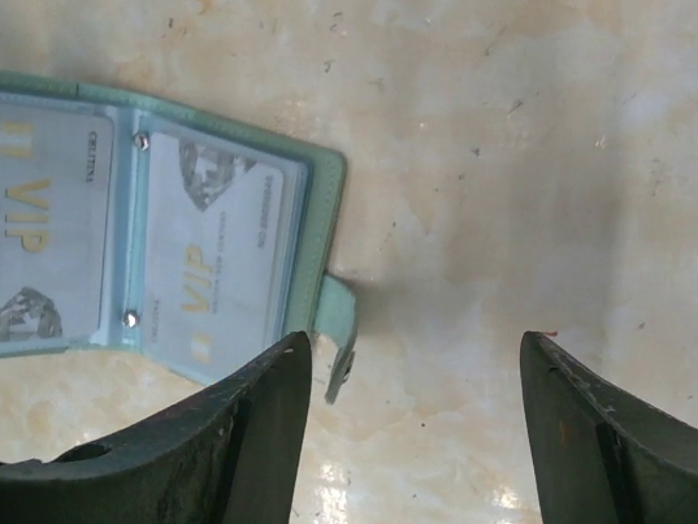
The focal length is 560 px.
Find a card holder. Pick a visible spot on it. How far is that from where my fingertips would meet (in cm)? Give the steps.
Where the fingertips would meet: at (415, 343), depth ≈ 14.9 cm
Card holder: at (107, 221), depth ≈ 20.7 cm
Forward = object depth − fingertip depth = 20.7 − 14.9 = 5.8 cm
Right of the fingertips ≈ -11.6 cm
Down from the fingertips ≈ -3.7 cm
Distance = √(forward² + right² + down²) = √(5.8² + (-11.6)² + (-3.7)²) = 13.5 cm
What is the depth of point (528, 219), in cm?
17.1
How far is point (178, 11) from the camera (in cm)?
18.8
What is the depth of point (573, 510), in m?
0.096
